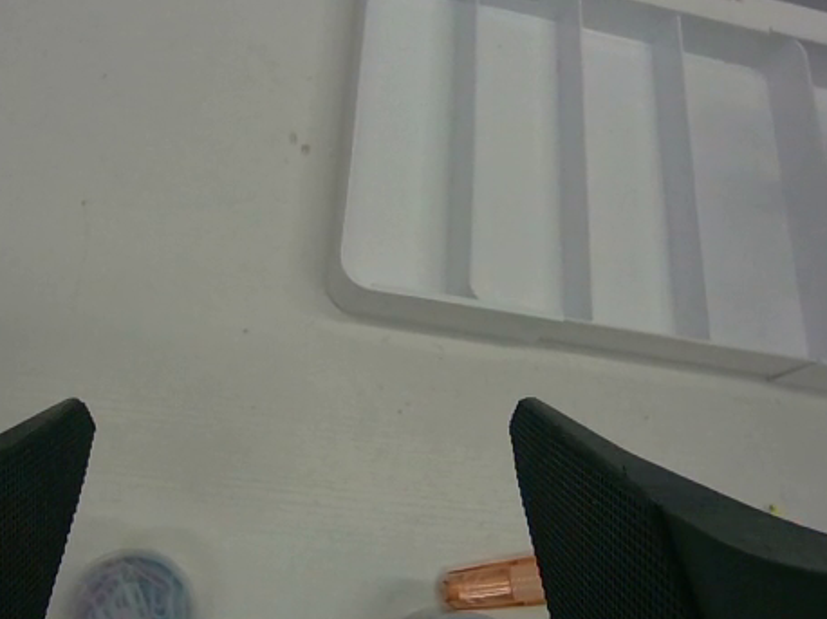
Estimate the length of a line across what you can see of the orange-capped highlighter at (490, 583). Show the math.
Physical size: about 2.2 cm
Edges: (487, 564), (494, 606)
Apparent size = sqrt((494 - 487)^2 + (606 - 564)^2) = 43 px
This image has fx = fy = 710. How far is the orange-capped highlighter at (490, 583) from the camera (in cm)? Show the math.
Distance from the camera = focal length * physical size / apparent size = 710 * 2.2 / 43 = 36.3 cm
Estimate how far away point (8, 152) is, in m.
0.419
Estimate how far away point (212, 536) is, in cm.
37.1
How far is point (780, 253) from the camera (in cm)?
49.8
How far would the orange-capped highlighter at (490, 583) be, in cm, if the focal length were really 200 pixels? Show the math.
Distance from the camera = focal length * physical size / apparent size = 200 * 2.2 / 43 = 10.2 cm
